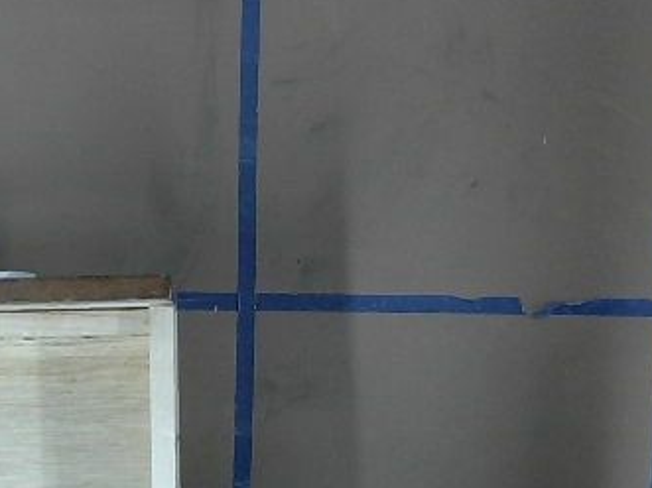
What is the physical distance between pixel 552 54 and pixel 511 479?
237 millimetres

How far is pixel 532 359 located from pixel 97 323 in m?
0.269

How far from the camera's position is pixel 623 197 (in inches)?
20.70

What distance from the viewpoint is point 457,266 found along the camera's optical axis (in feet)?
1.689

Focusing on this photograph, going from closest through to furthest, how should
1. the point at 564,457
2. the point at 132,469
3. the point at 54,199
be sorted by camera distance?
the point at 132,469, the point at 54,199, the point at 564,457

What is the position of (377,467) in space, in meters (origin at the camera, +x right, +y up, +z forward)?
(0.029, -0.126, 0.509)

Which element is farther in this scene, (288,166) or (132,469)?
(288,166)

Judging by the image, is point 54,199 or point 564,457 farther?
point 564,457

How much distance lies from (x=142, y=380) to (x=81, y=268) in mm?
131

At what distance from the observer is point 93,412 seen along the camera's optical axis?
0.381 m

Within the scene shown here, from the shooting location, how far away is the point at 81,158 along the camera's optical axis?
19.36 inches

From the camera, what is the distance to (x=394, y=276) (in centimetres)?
51.1

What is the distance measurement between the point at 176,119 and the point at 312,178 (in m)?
0.081

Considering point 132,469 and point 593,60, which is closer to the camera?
point 132,469

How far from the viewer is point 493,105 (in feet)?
1.698

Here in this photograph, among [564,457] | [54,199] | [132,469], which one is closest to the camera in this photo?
[132,469]

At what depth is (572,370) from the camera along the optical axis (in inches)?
20.56

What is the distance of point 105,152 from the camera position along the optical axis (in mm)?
493

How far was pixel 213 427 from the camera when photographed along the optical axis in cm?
49.9

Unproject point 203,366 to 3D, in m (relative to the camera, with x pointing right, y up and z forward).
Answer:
(-0.068, -0.068, 0.498)

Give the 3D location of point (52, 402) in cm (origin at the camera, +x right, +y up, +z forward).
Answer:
(-11.7, -6.8, 37.8)

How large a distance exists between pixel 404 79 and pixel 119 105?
15.6cm

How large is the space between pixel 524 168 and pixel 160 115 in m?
0.202
